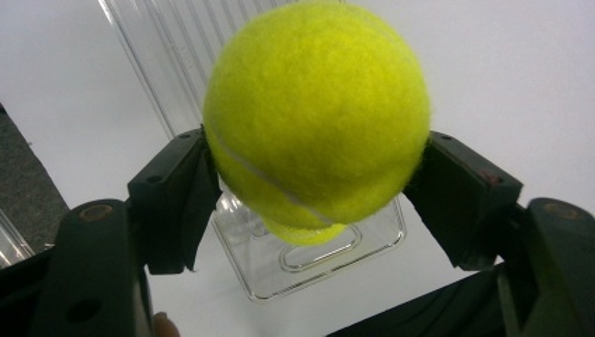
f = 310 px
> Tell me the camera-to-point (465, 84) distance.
0.239 meters.
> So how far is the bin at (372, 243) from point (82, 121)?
0.204 meters.
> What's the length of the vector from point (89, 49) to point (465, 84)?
0.268 meters.
